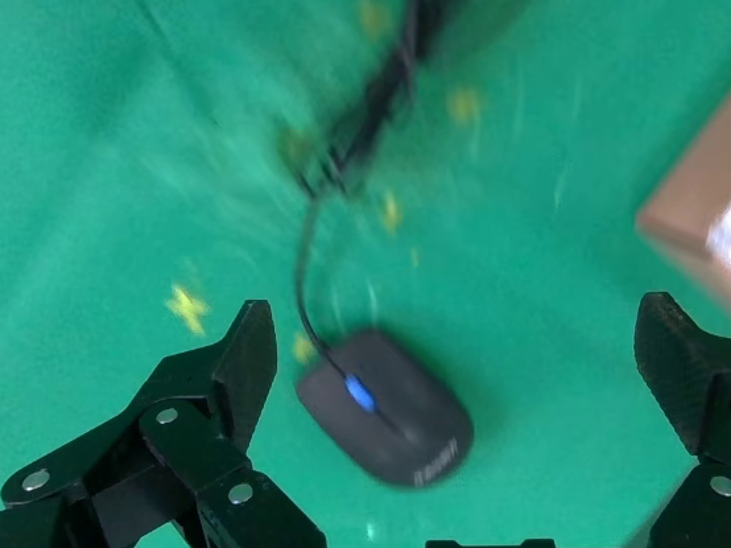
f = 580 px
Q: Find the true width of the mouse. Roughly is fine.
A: about 6 centimeters
